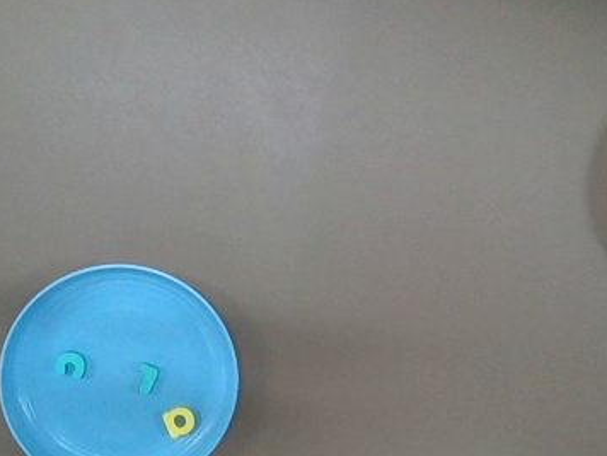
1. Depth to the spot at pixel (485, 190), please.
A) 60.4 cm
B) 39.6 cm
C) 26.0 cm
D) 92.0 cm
A
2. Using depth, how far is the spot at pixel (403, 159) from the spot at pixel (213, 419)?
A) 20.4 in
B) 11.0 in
B
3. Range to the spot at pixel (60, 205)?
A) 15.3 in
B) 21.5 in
B
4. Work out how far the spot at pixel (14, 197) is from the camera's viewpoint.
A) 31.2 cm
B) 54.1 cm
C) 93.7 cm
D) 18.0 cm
B
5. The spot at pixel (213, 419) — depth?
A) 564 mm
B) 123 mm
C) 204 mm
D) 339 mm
A
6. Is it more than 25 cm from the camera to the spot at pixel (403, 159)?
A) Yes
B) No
A
